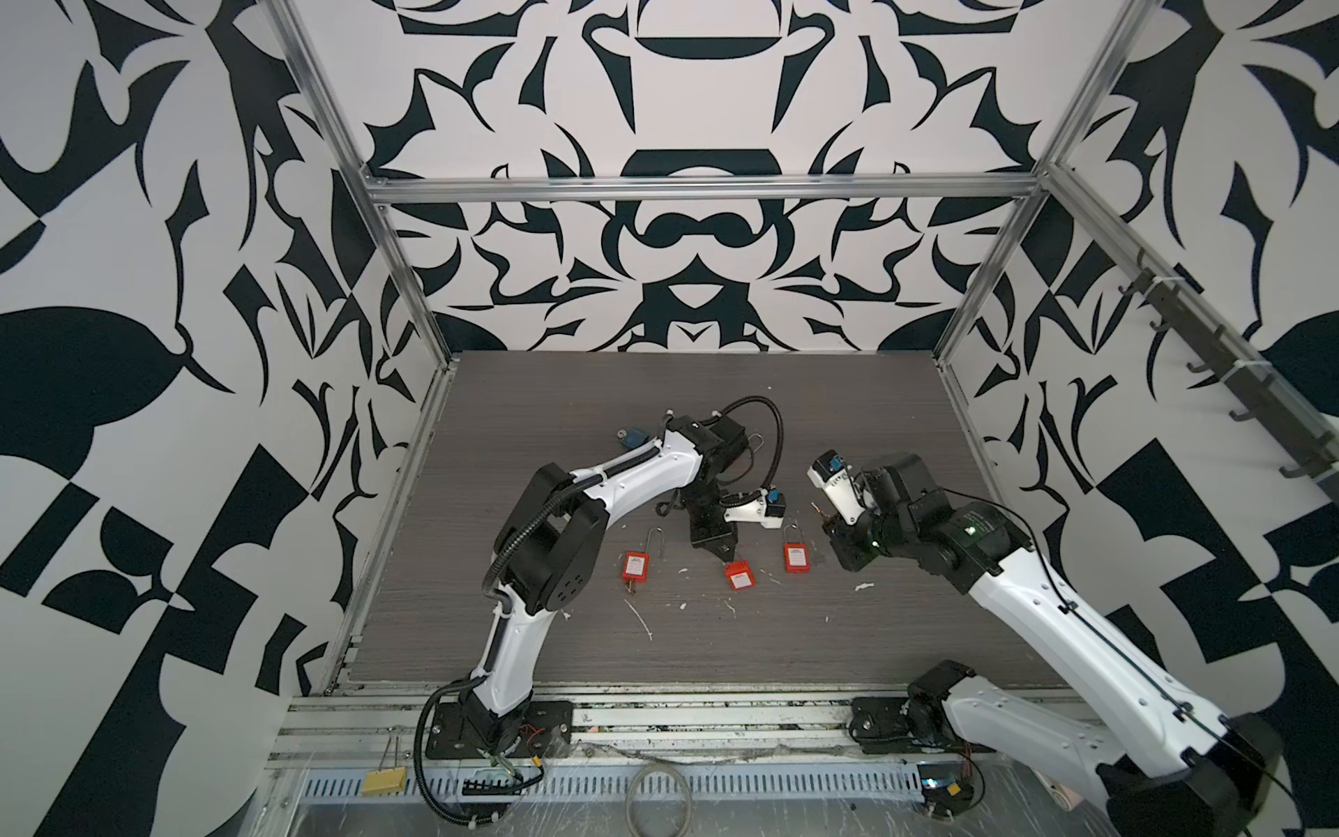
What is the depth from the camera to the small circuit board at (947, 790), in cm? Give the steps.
Opposite edges: (920, 792), (974, 787)
True size ≈ 7.3 cm
Size in the image = √((974 - 920)² + (792 - 787)²) = 54 px
Focal length ≈ 530 px
Distance = focal length × true size / size in the image = 530 × 7.3 / 54 = 71.6 cm
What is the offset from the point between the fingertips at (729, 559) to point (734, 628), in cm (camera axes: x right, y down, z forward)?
0.8, 11.0, -0.5
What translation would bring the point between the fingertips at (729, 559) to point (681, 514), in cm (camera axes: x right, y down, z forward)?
-7.9, -8.5, -6.5
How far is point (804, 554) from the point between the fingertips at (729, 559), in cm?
14.4
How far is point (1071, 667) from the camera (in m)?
0.455
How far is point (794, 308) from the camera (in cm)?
120.6
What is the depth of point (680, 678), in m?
0.804
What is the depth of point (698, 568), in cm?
91.7
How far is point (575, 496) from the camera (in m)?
0.555
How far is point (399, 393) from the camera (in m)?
1.129
